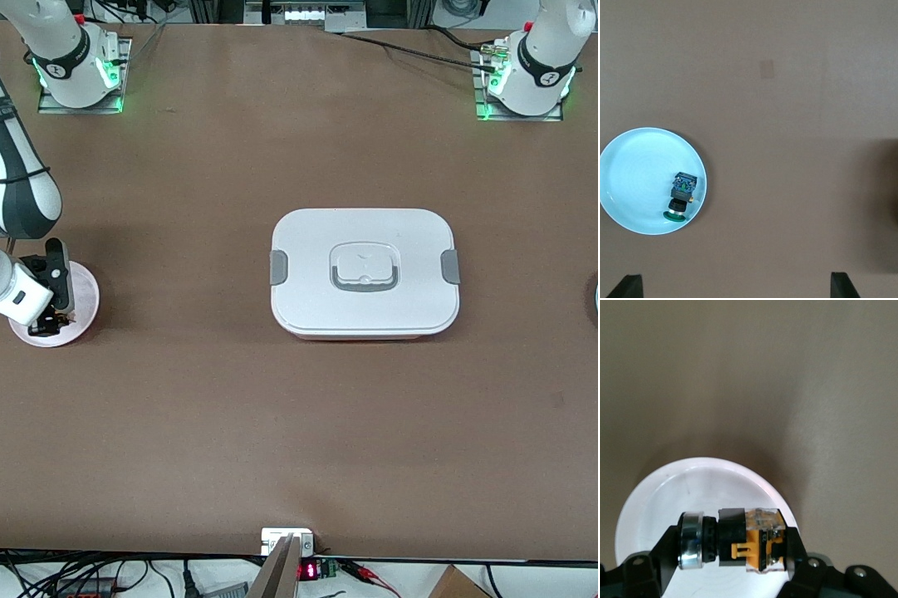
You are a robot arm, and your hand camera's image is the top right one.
Does the small teal-topped switch near column 681, row 196 lie on the left-hand or right-hand side of the gripper?
Answer:
Left
Which way and how far, horizontally and vertically, to line the fingers up with the light blue plate near column 634, row 175, in cm?
Answer:
20.3 centimeters left / 0.1 centimeters up
how far ahead of the gripper tips is the light blue plate near column 634, row 175 along its axis
(Unit: cm)
Answer:
37.8 centimeters
